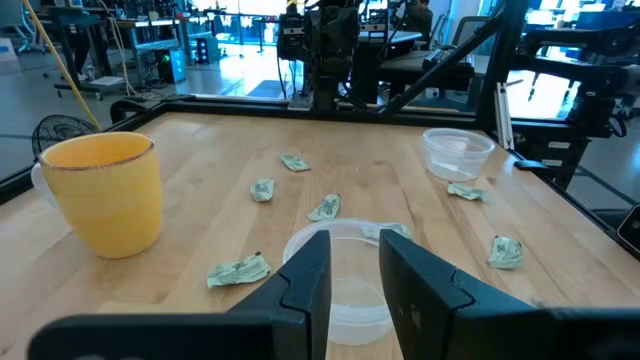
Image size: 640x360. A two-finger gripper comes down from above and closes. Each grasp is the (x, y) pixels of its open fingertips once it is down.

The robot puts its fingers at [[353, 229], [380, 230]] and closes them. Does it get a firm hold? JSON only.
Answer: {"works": false, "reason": "slips"}

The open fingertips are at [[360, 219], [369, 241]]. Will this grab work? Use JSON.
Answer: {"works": true}

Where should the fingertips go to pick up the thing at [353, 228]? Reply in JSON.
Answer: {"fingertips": [[358, 218], [365, 242]]}

